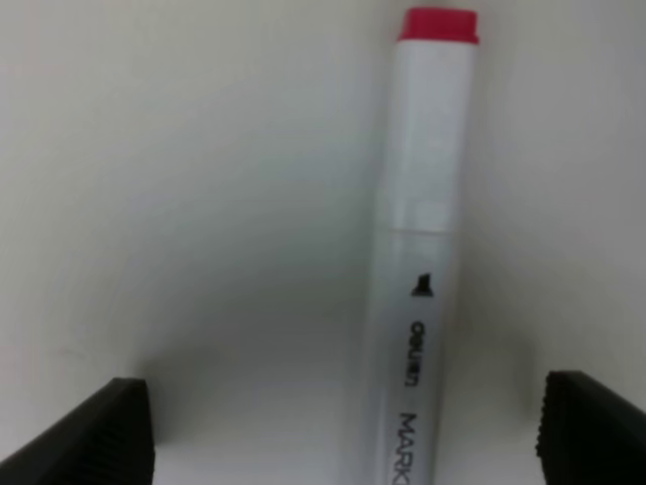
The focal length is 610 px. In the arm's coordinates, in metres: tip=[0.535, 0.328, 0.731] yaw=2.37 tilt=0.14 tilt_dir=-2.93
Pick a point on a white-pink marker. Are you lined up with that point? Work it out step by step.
White-pink marker: at (425, 254)
Where the gripper would land: (345, 396)
Gap right in the picture ≈ 0.012 m
Gap up in the picture ≈ 0.033 m
Picture right, in the arm's axes = (cos(yaw), sin(yaw)) = (cos(2.37), sin(2.37)) = (-0.717, 0.697)
Picture up, in the arm's axes = (-sin(yaw), cos(yaw)) = (-0.697, -0.717)
Move = gap right × picture right + gap up × picture up = 0.012 × (-0.717, 0.697) + 0.033 × (-0.697, -0.717) = (-0.032, -0.015) m
New position = tip + move = (0.535, 0.328) + (-0.032, -0.015) = (0.503, 0.313) m
Length of the move = √((-0.032)² + (-0.015)²) = 0.035 m
Lined up (within 0.02 m)? 0.035 ≥ 0.02, so no
